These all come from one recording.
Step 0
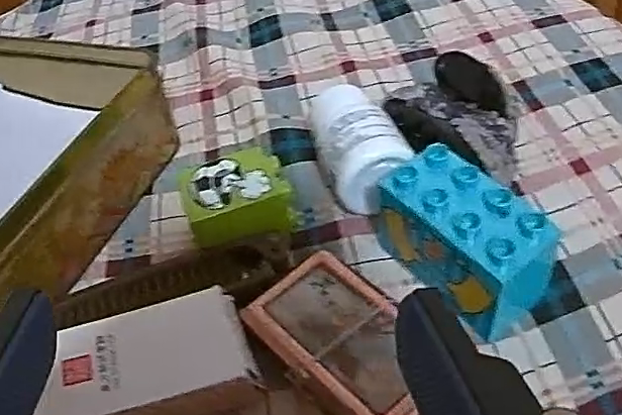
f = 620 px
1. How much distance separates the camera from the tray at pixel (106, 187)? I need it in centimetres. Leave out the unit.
27.1
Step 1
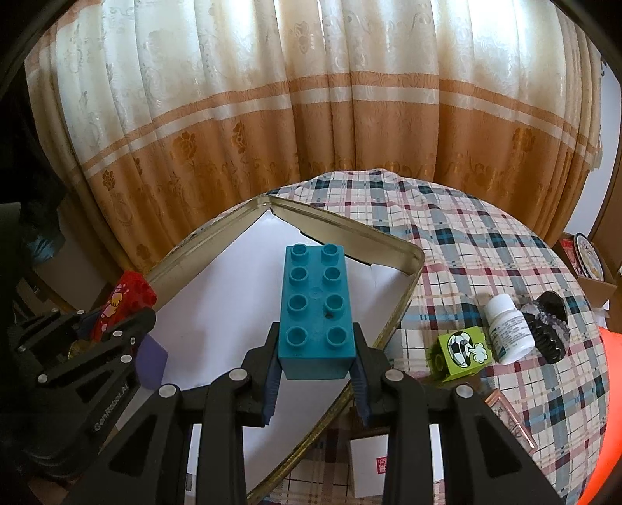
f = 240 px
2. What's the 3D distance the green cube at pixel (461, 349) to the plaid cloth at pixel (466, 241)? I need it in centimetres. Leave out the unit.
16.1
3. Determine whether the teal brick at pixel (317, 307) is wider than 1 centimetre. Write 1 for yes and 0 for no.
1
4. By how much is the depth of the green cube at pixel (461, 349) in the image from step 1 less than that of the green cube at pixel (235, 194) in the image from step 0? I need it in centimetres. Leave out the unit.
10.6
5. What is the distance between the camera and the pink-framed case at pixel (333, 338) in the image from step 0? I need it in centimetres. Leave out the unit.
19.7
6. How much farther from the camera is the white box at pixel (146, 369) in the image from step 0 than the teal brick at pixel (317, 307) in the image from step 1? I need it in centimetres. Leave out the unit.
9.0
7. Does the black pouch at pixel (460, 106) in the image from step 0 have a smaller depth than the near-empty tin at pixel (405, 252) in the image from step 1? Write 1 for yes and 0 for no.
0
